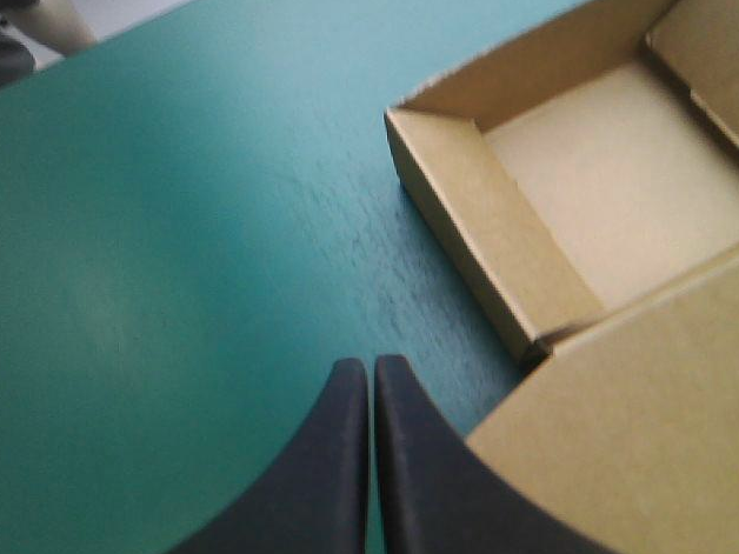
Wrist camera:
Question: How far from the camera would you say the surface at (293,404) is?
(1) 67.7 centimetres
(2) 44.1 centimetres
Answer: (2) 44.1 centimetres

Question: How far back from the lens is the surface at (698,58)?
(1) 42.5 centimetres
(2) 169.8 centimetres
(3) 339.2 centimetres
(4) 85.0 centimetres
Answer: (1) 42.5 centimetres

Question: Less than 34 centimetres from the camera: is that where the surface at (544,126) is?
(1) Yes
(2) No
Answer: (2) No

